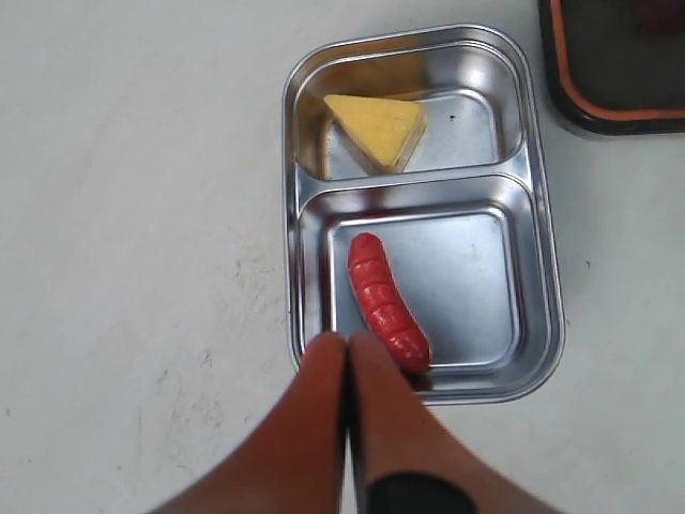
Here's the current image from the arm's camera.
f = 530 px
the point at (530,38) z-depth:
14.8 in
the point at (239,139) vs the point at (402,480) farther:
the point at (239,139)
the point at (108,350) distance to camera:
15.0 in
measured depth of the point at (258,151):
15.5 in
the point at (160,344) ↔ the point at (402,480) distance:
13.5 in
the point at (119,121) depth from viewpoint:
16.5 in
